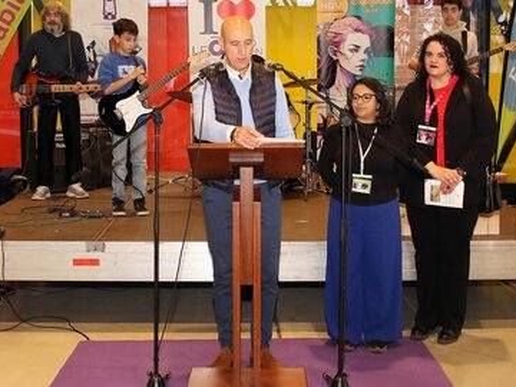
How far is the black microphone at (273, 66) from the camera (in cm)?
327.1
